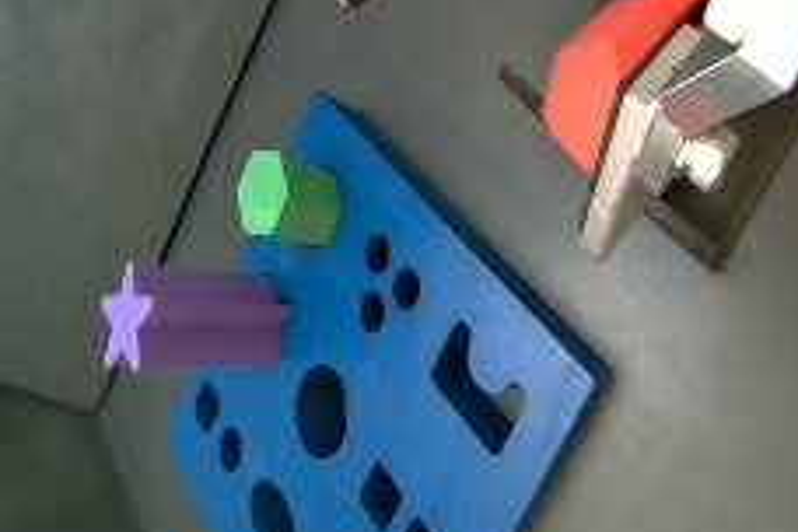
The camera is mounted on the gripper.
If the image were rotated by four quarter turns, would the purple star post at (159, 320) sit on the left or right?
left
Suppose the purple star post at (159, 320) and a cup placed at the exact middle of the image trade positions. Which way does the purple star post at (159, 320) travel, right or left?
right
